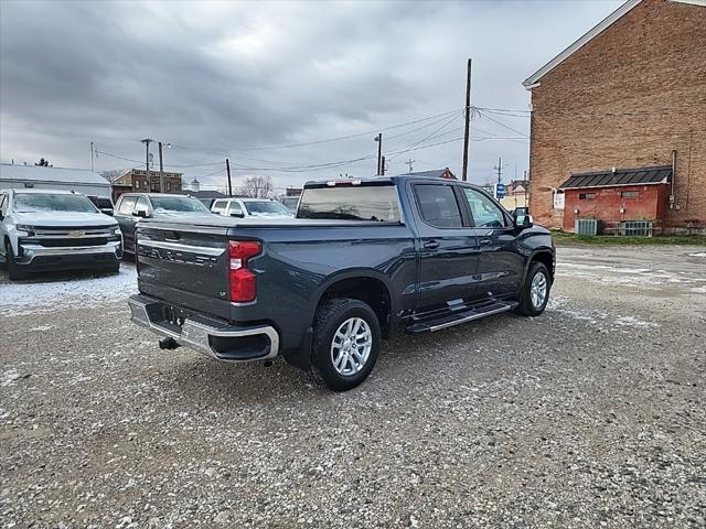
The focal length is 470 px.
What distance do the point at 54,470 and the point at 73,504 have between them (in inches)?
16.9

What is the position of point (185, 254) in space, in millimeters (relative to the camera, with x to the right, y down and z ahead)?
(-1282, -80, 3621)

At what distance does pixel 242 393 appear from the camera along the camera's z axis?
152 inches

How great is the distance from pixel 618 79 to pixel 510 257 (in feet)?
77.4

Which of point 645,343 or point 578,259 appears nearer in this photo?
point 645,343

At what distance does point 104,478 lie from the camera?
8.80 feet

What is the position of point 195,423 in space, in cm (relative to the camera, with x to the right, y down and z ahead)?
(-112, 114, 337)

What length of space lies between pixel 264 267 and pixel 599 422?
103 inches

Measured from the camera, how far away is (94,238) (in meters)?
9.16

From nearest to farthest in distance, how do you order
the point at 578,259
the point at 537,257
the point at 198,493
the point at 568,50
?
the point at 198,493 → the point at 537,257 → the point at 578,259 → the point at 568,50

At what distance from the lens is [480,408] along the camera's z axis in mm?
3607

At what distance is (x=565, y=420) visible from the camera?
340 cm

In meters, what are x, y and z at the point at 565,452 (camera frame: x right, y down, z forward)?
(1.34, 1.18, 2.97)

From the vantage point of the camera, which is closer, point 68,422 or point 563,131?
point 68,422

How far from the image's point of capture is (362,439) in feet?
10.3

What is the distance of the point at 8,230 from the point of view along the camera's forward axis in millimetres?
8766

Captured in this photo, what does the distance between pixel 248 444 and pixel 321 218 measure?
2.60m

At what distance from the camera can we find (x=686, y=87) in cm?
2177

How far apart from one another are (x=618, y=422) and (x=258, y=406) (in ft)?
8.65

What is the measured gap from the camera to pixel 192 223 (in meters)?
3.65

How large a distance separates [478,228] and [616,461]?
9.67 ft

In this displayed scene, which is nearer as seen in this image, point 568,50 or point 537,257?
point 537,257

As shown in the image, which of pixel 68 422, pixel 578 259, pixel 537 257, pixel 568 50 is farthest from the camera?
pixel 568 50
